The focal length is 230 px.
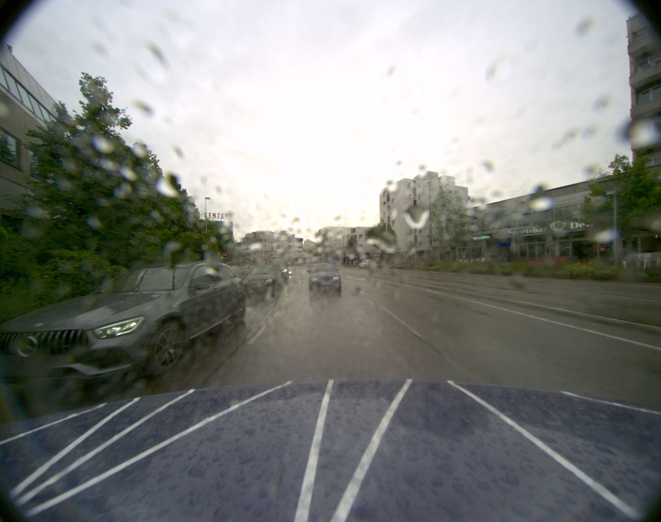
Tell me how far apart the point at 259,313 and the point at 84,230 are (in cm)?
1301

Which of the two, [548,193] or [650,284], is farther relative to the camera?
[548,193]

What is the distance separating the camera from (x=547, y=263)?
1379 cm

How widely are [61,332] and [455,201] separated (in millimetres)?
33896

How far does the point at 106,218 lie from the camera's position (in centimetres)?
1310

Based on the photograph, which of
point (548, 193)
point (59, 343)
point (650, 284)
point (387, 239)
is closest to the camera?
point (59, 343)

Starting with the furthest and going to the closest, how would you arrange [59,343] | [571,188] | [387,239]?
[387,239]
[571,188]
[59,343]

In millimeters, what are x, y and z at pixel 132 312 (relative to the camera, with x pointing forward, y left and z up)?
(3330, 2854, -705)

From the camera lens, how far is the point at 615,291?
924 cm

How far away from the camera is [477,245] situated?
32.0 m

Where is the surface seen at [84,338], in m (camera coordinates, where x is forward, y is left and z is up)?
(2.65, 2.83, -0.86)

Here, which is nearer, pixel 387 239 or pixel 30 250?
pixel 30 250

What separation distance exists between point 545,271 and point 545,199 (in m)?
16.4

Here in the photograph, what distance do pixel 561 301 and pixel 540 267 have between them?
26.4 feet

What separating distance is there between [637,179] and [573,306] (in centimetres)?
1922

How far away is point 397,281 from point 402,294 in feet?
18.9

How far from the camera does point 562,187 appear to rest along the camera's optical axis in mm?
23410

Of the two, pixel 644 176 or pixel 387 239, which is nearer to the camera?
pixel 644 176

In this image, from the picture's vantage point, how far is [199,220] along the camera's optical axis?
3917 centimetres

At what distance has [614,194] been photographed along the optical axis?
16263mm

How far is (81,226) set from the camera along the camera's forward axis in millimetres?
11525

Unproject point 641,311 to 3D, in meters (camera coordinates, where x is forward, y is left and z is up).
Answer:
(6.12, -8.16, -1.27)

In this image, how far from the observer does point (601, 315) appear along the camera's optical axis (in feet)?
19.5
